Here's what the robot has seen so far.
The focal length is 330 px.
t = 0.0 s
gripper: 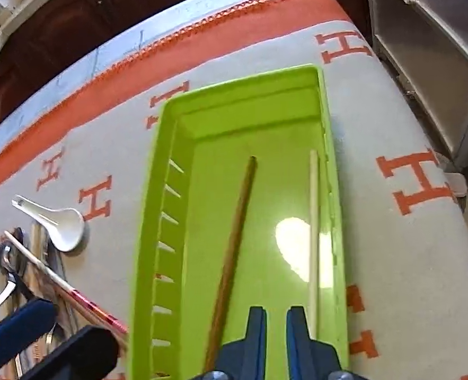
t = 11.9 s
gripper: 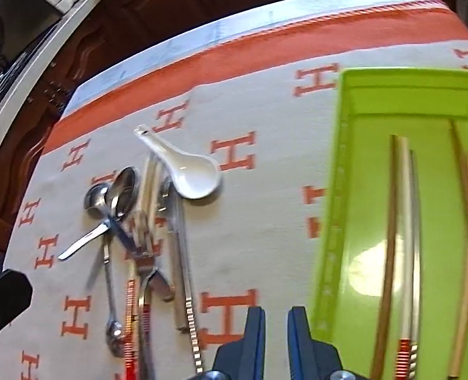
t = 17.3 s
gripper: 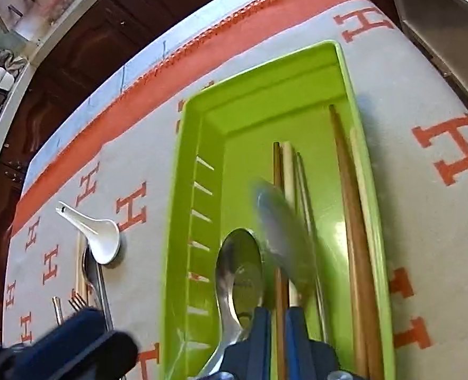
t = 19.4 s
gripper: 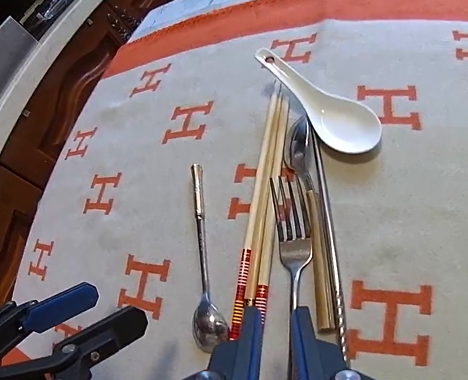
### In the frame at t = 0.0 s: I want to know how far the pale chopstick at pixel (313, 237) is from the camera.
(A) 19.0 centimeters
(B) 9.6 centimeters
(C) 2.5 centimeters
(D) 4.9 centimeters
A

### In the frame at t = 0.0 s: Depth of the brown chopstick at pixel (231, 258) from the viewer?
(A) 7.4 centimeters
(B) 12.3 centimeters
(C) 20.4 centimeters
C

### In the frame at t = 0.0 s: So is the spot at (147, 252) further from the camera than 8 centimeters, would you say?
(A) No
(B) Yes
B

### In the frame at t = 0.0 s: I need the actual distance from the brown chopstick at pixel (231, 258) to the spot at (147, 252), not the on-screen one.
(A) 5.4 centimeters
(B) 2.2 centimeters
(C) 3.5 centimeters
A

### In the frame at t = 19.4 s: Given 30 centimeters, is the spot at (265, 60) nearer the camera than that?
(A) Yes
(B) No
A

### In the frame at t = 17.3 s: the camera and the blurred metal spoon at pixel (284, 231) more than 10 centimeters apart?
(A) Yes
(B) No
A

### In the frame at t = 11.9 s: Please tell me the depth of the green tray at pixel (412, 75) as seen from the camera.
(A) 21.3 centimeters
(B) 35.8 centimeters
A

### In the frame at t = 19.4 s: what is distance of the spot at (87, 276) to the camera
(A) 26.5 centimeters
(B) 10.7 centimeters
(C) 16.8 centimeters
A

